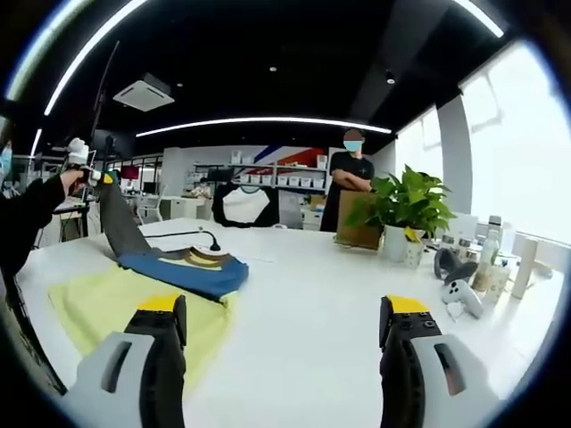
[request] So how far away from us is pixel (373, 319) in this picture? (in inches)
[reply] 10.4 in
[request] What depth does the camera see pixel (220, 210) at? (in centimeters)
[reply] 121.6 cm
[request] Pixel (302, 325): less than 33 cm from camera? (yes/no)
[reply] Yes
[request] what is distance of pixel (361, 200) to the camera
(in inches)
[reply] 30.6 in
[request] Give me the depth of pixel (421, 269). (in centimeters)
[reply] 49.5 cm
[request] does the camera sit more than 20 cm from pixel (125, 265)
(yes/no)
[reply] Yes
